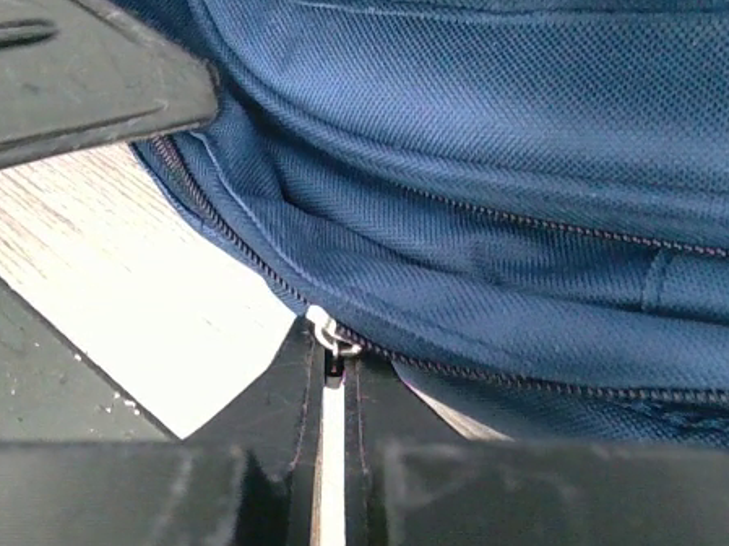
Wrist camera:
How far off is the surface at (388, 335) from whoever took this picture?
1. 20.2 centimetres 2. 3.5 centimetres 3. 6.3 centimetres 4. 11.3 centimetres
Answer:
4. 11.3 centimetres
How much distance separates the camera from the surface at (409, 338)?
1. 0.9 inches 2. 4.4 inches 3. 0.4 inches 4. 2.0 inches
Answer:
2. 4.4 inches
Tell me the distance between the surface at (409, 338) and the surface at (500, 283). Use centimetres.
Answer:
2.0 centimetres
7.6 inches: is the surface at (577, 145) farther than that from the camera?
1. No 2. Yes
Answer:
1. No
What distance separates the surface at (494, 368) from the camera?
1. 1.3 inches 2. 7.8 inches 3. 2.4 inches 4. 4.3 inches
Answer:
4. 4.3 inches
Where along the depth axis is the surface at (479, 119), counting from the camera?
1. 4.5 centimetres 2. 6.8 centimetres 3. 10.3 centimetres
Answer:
3. 10.3 centimetres
